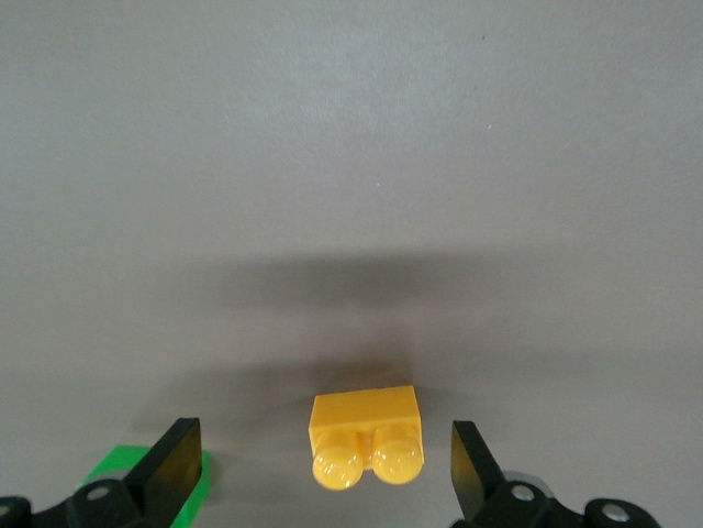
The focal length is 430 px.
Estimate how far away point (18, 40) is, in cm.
22.7
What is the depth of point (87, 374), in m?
0.27
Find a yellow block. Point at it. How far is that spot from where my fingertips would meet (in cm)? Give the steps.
Where the fingertips would meet: pixel (328, 430), depth ≈ 16.4 cm
Yellow block: pixel (363, 429), depth ≈ 23.5 cm
Ahead = object depth - fingertip depth = 23.5 - 16.4 = 7.1 cm
Right of the fingertips ≈ 1.5 cm
Down from the fingertips ≈ 2.7 cm
Distance = √(ahead² + right² + down²) = √(7.1² + 1.5² + 2.7²) = 7.7 cm
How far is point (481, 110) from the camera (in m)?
0.23
